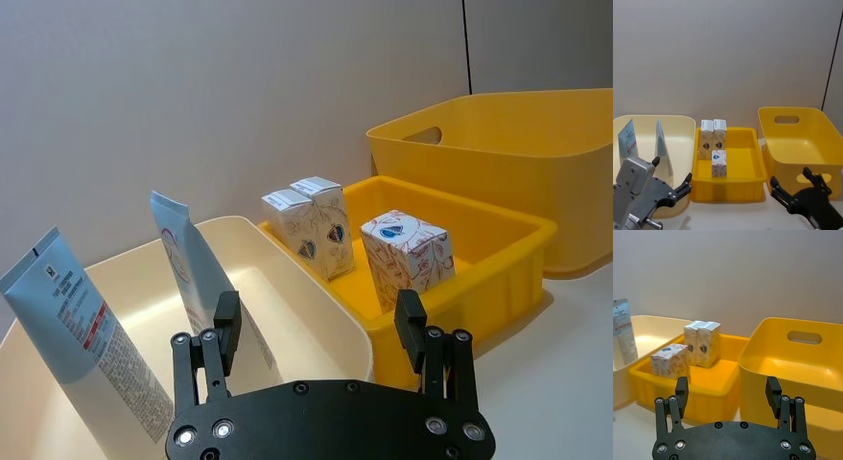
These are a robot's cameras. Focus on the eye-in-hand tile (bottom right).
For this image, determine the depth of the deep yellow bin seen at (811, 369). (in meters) 0.489 meters
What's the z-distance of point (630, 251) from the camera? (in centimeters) 56.0 centimeters
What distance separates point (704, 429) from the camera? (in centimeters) 11.8 centimeters
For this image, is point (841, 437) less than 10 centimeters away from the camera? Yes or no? no
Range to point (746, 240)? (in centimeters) 45.1 centimeters
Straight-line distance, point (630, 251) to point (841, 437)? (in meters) 0.678 meters
